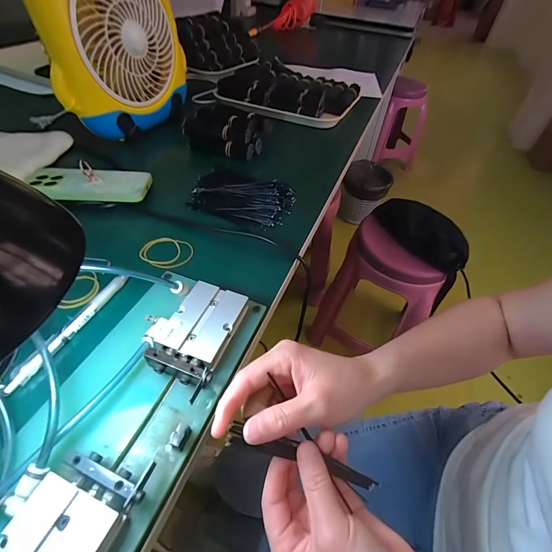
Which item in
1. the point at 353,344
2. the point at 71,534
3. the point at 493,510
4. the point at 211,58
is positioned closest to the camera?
the point at 71,534

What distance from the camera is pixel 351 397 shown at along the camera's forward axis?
216 mm

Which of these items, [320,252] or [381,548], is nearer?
[381,548]

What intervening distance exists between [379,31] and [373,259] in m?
1.196

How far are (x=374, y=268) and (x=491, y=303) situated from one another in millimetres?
518

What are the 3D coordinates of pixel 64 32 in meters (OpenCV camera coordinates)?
(-0.288, -0.331, 0.425)

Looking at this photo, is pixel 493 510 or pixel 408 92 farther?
pixel 408 92

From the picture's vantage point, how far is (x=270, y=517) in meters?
0.203

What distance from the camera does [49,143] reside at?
1.633 feet

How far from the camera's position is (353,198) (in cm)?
148.1

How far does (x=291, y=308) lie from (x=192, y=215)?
2.492 feet

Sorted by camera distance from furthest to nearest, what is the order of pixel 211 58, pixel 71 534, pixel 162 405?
pixel 211 58 → pixel 162 405 → pixel 71 534

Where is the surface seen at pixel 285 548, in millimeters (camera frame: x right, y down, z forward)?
(6, 170, 195)

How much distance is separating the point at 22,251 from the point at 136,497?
0.158 m

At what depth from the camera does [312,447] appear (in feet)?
0.685

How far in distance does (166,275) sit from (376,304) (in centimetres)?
107.0

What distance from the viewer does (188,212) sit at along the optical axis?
431mm

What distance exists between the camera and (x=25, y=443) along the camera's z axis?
0.219m

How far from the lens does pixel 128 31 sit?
18.74 inches

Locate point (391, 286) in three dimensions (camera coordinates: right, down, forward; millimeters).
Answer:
(307, 29, 827)

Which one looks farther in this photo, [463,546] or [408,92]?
[408,92]

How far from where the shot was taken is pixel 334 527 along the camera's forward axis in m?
0.183

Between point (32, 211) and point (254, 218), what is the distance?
11.42 inches
